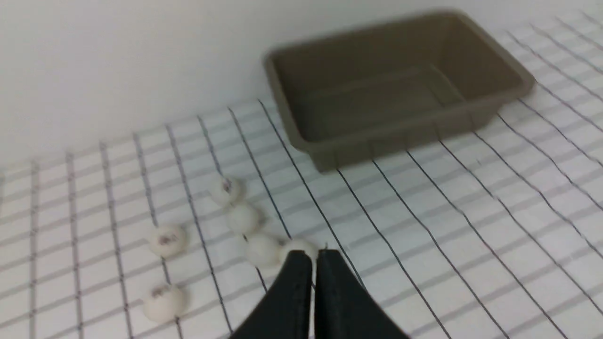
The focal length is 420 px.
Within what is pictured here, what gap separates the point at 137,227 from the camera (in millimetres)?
570

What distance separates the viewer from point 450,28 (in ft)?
2.152

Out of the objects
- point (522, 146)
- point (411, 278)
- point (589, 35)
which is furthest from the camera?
point (589, 35)

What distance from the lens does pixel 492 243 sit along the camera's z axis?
499mm

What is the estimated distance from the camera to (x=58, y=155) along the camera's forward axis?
66.3 centimetres

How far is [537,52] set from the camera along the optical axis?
2.450 ft

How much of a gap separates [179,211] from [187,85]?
0.195 meters

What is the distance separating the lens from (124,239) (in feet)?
1.828

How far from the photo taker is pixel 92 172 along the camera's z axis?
653 millimetres

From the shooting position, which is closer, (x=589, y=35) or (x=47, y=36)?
(x=47, y=36)

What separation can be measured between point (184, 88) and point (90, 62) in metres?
0.128

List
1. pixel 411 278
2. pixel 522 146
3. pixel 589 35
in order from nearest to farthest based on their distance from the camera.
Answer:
pixel 411 278, pixel 522 146, pixel 589 35

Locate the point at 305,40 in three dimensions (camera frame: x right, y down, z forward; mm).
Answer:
(3, -203, 644)

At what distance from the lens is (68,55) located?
55.8cm

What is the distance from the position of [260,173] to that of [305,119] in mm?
120

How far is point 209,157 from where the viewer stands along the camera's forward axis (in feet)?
2.132

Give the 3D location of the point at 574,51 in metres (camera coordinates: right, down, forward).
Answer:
(0.468, -0.213, 0.736)

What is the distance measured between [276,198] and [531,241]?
31.6cm

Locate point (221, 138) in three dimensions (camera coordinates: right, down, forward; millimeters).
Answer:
(-131, -58, 676)

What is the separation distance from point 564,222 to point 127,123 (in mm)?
615

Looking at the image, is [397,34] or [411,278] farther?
[397,34]

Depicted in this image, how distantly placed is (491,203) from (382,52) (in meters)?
0.285
